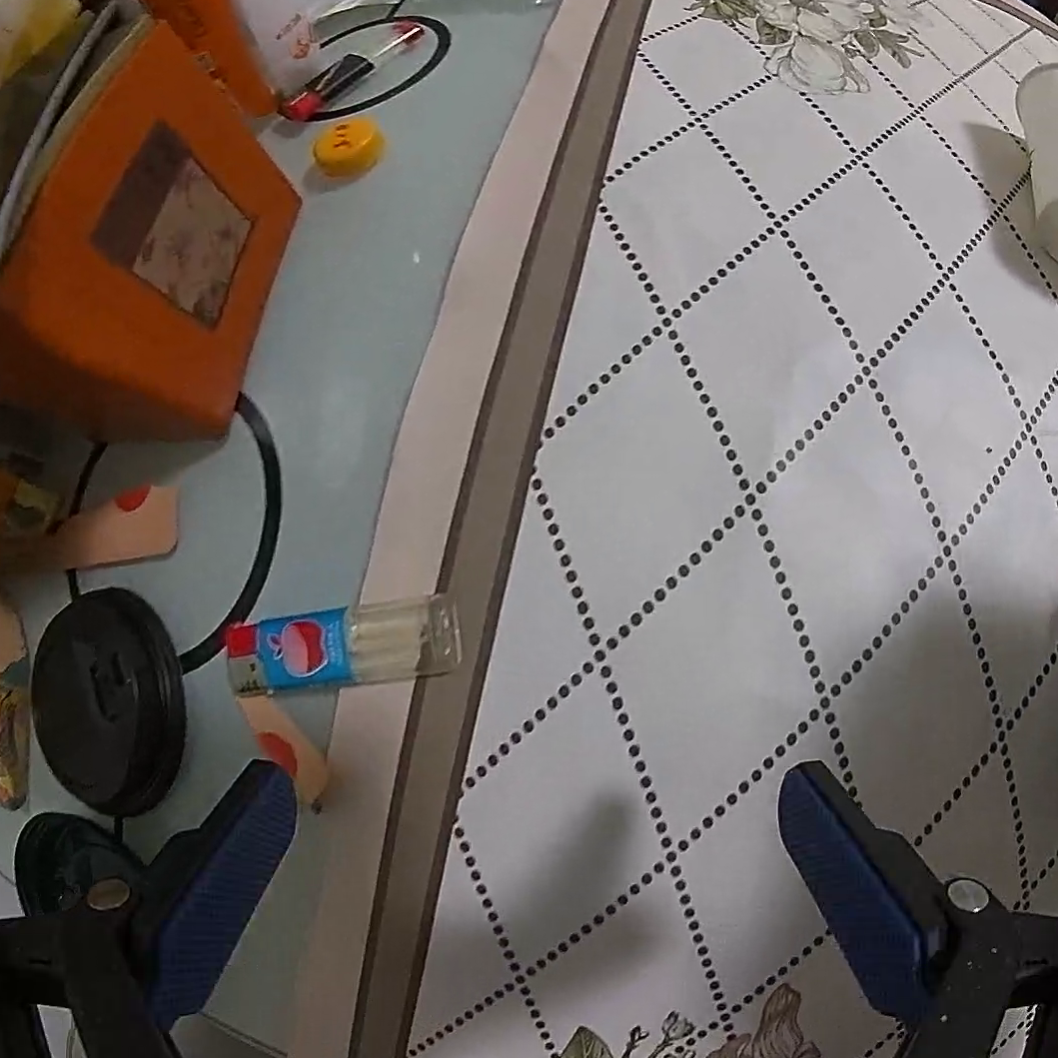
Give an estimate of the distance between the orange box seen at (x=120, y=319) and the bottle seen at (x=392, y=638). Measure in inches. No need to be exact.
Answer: Close to 5 inches.
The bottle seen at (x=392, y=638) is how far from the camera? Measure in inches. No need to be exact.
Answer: The bottle seen at (x=392, y=638) sits about 7 inches away.
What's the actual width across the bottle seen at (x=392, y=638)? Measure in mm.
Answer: 24 millimetres or so.
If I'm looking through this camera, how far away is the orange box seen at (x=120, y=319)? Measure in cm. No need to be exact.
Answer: It's about 14 centimetres away.
